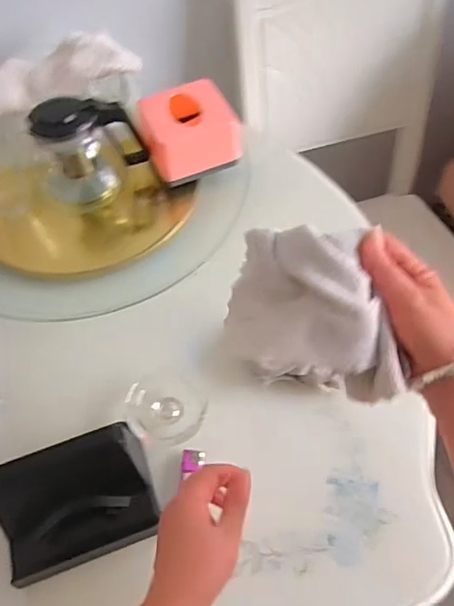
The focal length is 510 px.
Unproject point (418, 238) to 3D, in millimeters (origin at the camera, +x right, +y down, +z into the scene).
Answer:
(412, -140, 1094)

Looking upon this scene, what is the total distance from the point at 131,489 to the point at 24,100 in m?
0.50

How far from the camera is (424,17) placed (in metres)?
0.90

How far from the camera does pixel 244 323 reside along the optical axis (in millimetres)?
351

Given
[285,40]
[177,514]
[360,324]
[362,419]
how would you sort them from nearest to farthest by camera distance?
1. [360,324]
2. [177,514]
3. [362,419]
4. [285,40]

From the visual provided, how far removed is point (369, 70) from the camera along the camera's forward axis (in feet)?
3.12

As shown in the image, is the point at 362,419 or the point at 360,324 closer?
the point at 360,324

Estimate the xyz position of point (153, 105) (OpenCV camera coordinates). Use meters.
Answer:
(-0.101, -0.271, 0.686)

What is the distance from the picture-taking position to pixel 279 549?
477mm

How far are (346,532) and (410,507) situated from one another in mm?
67

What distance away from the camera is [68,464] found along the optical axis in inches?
18.85

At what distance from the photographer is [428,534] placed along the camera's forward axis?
1.586ft

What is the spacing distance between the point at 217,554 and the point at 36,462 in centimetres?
20.5

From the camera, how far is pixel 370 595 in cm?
47.8

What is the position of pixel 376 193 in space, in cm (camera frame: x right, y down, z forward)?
(35.5, -26.0, 120.3)

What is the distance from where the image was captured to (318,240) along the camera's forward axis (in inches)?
12.94

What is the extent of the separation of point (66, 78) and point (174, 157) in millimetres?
191

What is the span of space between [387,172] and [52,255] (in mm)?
785

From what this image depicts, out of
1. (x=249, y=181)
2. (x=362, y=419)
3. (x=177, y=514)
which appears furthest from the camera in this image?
(x=249, y=181)

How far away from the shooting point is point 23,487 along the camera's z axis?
0.46 meters

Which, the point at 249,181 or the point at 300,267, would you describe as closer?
the point at 300,267

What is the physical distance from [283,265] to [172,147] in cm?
40.3
